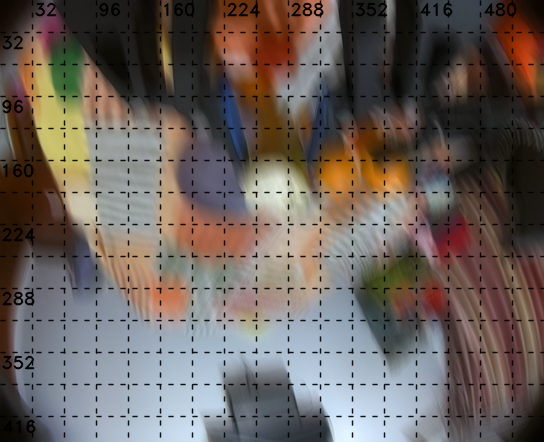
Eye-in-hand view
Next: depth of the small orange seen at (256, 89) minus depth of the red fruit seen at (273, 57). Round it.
4 centimetres
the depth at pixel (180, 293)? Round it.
51 centimetres
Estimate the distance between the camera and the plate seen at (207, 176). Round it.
28 centimetres
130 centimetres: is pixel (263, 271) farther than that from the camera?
no
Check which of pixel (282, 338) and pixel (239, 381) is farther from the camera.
pixel (282, 338)
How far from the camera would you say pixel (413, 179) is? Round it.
18 centimetres
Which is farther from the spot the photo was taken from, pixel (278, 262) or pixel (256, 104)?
pixel (278, 262)
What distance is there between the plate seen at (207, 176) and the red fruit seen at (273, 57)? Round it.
19 centimetres
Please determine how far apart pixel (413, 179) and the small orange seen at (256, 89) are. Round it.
19 centimetres
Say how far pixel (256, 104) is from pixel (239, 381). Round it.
139 centimetres
